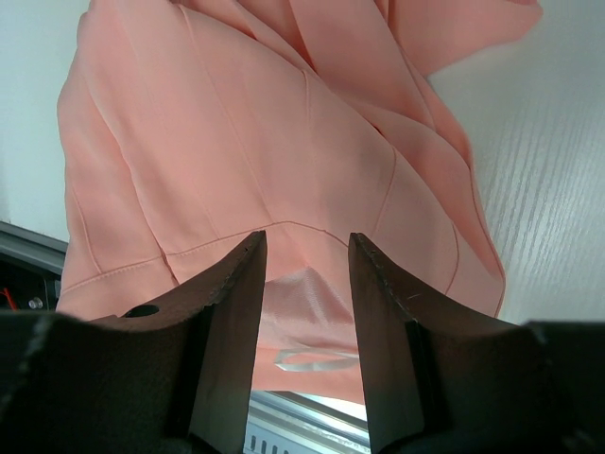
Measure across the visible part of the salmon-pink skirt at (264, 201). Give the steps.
Physical size ≈ 26.6 cm
Endpoints: (65, 201), (478, 201)
Apparent size = 478 - 65 = 413 px
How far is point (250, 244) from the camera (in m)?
0.127
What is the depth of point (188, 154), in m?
0.223
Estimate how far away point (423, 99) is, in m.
0.215
